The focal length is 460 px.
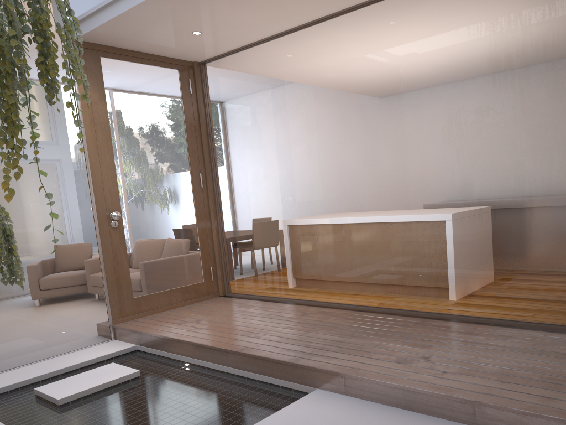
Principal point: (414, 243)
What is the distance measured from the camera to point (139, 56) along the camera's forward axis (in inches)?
170

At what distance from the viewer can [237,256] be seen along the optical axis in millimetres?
4894

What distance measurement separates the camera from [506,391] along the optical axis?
226cm

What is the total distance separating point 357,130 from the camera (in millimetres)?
3802

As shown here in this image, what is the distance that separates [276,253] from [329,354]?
1.89 meters

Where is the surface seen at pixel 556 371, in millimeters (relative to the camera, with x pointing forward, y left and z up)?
(2447, -763, -671)

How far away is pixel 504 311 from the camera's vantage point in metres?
3.30

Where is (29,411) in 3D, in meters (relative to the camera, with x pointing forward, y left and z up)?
(2.91, 2.39, -1.05)

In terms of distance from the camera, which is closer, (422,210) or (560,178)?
(560,178)

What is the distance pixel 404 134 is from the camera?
11.7ft

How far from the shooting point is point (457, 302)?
3503 mm

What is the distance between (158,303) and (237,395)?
2.16 metres

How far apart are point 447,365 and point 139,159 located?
359 centimetres

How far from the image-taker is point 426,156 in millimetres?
3478

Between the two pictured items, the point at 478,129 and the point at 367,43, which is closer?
the point at 478,129

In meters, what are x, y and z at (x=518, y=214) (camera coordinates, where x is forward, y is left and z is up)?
(3.15, -0.70, 0.20)

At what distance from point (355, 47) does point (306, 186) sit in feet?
4.11

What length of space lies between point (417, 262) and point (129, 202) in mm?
2781

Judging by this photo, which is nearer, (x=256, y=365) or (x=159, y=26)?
(x=256, y=365)

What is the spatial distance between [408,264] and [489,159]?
1.06 meters

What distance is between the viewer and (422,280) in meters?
3.65

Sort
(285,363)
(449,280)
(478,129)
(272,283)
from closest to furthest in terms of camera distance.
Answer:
(285,363), (478,129), (449,280), (272,283)

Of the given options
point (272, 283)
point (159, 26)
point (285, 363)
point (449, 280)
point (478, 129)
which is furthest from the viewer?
point (272, 283)
